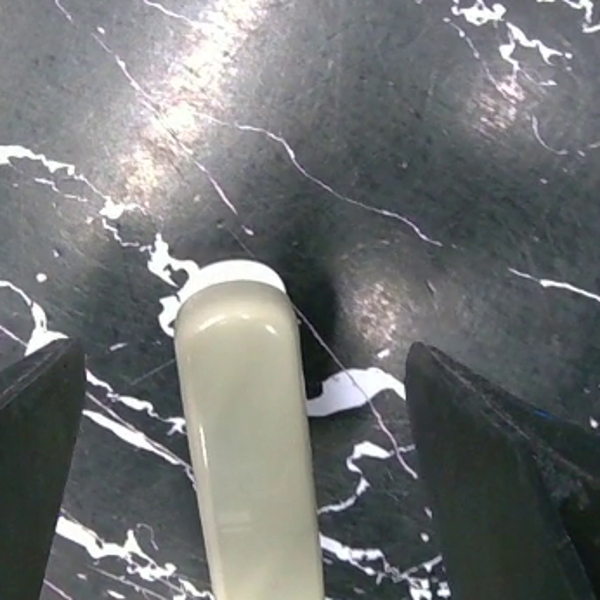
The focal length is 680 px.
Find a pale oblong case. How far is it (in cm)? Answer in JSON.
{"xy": [248, 495], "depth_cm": 15.8}
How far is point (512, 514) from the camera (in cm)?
9.0
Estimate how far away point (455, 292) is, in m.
0.200
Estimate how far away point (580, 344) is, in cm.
20.3
